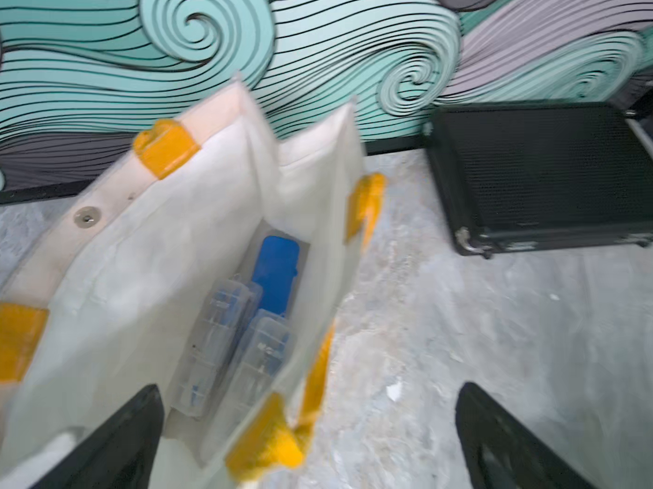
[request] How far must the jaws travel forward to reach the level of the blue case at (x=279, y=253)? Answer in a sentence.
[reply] The gripper's remaining advance to be level with the blue case at (x=279, y=253) is 26.7 centimeters.
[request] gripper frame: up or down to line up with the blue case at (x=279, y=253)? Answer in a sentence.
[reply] To aim directly at the blue case at (x=279, y=253), the end effector must shift, in its own frame, down.
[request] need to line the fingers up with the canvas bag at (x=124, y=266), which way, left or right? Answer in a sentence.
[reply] To reach the canvas bag at (x=124, y=266), the hand has to go left.
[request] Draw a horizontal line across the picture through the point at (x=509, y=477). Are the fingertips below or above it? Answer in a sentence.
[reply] The fingertips appear above the point at (x=509, y=477) in the picture.
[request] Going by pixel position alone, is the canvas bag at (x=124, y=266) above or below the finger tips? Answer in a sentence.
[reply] In the photo, the canvas bag at (x=124, y=266) is above the finger tips.
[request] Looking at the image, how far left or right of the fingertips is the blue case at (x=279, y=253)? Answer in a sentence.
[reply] Compared with the fingertips, the blue case at (x=279, y=253) sits off to the side by 3.7 centimeters left.
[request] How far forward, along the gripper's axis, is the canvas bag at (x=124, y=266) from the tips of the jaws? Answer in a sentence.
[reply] Looking down the gripper's axis, the fingertips are behind the canvas bag at (x=124, y=266) by 14.1 centimeters.
